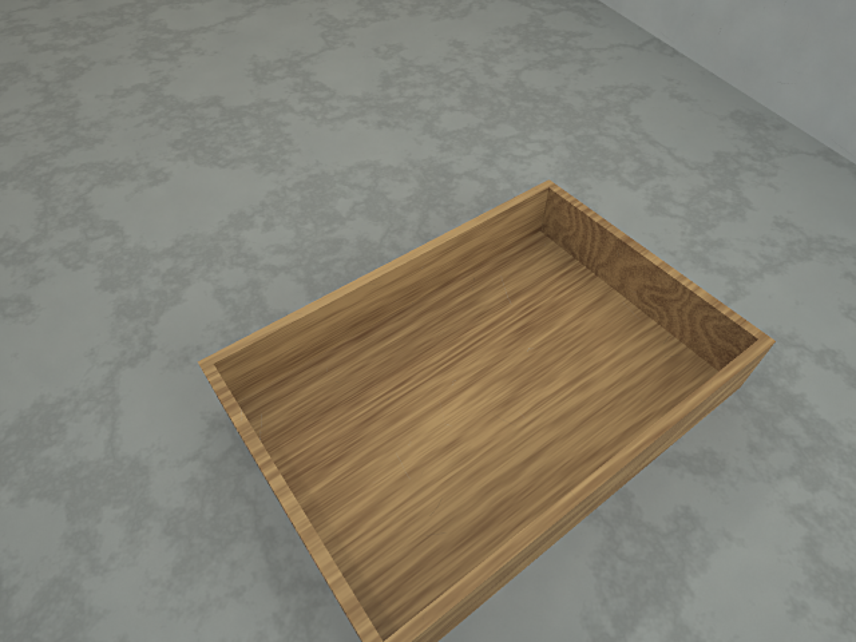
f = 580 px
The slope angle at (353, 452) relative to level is 0°.
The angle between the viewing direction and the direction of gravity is 39°.
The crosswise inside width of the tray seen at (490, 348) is 15.8cm.
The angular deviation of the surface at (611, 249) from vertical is 0°.
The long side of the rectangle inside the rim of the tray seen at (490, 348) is 23.8cm.
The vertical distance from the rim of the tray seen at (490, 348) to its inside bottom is 3.9cm.
